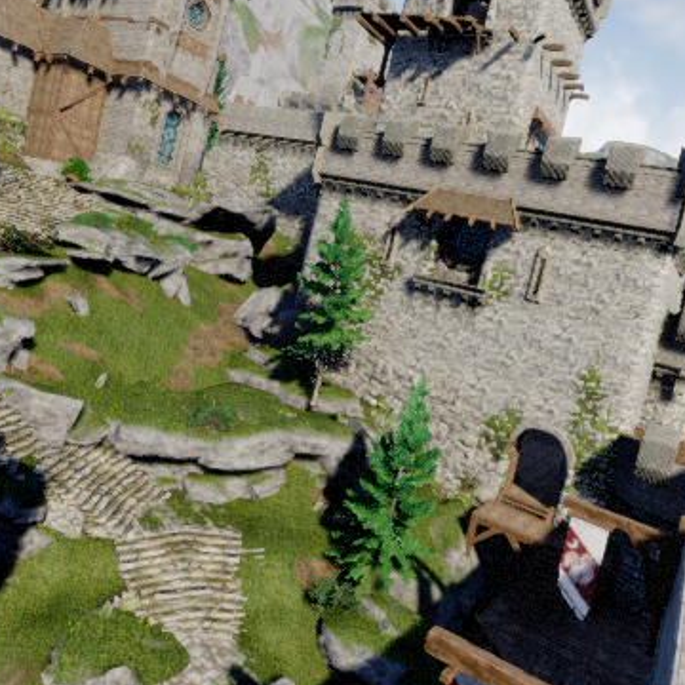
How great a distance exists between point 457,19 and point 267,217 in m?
18.3

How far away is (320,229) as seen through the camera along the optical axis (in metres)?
35.8

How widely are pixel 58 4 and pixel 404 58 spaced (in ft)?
83.4

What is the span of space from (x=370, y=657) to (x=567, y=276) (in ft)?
59.7

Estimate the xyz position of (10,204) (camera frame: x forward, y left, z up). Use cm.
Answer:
(3316, 1709, 732)

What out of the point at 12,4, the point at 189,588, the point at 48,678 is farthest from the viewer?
the point at 12,4

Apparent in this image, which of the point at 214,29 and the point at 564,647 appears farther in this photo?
the point at 214,29

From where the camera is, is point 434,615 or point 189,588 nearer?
point 189,588

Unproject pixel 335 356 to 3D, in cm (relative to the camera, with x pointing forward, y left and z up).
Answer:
(3435, 23, -69)

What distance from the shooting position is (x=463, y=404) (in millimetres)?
30903

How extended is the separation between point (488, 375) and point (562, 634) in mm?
11835

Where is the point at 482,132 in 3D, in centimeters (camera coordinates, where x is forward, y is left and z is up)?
(3598, -866, 1299)

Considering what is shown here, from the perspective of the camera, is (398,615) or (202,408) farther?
(202,408)

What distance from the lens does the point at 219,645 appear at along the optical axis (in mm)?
20657

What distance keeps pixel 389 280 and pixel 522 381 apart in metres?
9.12

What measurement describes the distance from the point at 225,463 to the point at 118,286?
12.0m

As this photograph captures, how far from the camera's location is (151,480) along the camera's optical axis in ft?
84.8

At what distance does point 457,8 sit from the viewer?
124 ft

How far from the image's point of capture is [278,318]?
36175 mm

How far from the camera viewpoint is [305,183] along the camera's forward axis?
5277cm

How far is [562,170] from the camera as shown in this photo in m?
27.4

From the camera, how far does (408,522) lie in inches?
969

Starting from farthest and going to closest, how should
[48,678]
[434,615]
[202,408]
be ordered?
[202,408], [434,615], [48,678]
